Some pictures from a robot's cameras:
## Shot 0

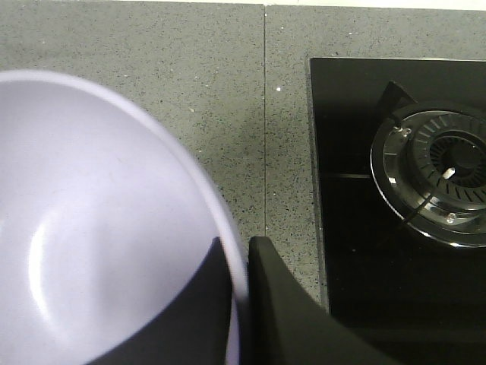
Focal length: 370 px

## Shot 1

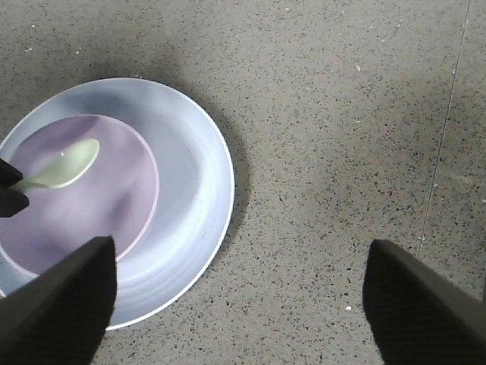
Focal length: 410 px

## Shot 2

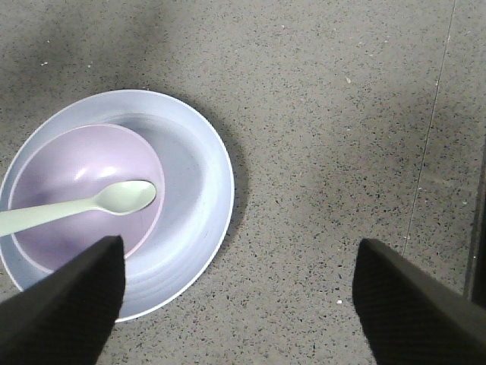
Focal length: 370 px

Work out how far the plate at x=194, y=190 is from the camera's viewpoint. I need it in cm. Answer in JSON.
{"result_cm": 37.2}
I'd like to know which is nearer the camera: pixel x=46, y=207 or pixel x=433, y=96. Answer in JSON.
{"result": "pixel x=46, y=207"}
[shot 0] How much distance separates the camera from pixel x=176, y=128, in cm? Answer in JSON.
{"result_cm": 46.0}
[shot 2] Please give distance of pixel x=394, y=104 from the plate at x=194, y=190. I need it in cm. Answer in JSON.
{"result_cm": 23.0}
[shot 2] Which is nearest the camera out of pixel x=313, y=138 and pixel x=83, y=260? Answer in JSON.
{"result": "pixel x=83, y=260"}
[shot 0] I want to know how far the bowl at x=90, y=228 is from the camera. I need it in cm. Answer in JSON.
{"result_cm": 15.6}
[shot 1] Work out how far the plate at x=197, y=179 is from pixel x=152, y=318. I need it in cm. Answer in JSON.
{"result_cm": 12.4}
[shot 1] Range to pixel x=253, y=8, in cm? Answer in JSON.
{"result_cm": 44.8}
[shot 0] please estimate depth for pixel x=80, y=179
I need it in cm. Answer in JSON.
{"result_cm": 15.4}
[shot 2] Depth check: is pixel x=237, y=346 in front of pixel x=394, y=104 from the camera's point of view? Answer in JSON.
{"result": true}
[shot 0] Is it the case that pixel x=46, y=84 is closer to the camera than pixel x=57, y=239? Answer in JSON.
{"result": true}
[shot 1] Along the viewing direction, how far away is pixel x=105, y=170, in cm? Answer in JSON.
{"result_cm": 35.6}
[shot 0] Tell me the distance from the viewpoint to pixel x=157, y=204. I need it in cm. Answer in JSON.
{"result_cm": 14.5}
